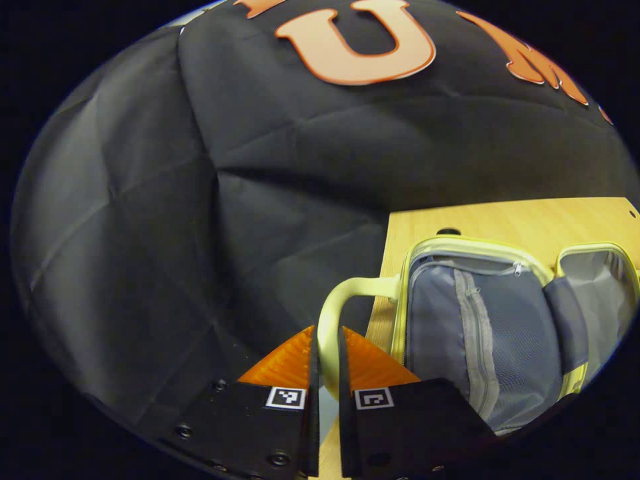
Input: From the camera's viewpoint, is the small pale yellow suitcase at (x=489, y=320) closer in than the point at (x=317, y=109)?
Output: Yep
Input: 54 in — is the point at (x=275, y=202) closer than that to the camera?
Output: Yep
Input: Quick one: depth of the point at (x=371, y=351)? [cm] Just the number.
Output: 10.6
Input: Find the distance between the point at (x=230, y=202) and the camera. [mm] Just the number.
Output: 541
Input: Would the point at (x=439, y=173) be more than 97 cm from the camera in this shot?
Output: Nope
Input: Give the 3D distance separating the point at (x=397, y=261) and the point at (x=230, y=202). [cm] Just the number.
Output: 45.6
